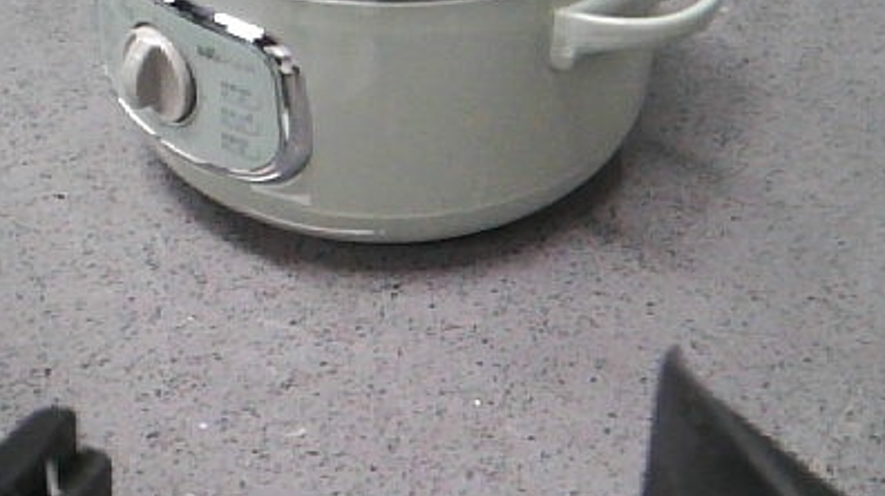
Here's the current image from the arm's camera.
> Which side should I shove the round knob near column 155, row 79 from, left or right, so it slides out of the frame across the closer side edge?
right
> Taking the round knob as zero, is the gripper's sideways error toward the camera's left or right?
right
